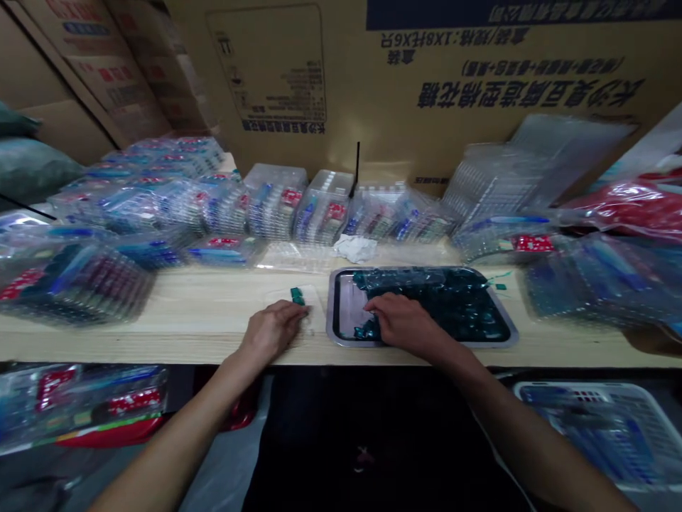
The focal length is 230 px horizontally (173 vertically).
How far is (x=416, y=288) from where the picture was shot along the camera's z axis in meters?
0.430

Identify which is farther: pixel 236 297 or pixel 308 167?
pixel 308 167

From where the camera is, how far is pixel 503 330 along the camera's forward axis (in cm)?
37.8

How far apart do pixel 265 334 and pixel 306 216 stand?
308 millimetres

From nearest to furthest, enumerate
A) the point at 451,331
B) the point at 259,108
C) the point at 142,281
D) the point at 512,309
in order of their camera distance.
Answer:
the point at 451,331 < the point at 512,309 < the point at 142,281 < the point at 259,108

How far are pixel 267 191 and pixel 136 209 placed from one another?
1.134ft

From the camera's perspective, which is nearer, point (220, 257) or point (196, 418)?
point (196, 418)

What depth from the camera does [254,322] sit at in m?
0.331

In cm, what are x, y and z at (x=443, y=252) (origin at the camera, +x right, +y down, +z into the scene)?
(24.2, -1.0, 53.7)

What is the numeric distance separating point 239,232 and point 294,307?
0.334 m

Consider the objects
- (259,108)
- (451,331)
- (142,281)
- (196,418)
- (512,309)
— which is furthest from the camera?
(259,108)

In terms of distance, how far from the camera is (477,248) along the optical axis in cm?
45.1

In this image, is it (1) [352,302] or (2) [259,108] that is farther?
(2) [259,108]

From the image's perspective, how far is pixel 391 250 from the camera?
0.491 meters

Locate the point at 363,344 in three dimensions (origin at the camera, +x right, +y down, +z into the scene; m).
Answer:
(0.036, 0.189, 0.361)

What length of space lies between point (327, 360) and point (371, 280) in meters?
0.191

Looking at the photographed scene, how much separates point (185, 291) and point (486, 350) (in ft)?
1.888

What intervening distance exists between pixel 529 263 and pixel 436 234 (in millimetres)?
202

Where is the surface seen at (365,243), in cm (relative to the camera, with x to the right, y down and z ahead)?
(5.3, -3.6, 49.4)

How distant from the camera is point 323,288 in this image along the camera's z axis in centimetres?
46.2

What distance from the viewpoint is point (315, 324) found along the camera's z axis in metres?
0.405

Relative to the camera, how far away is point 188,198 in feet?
1.868

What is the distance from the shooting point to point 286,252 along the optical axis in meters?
0.598
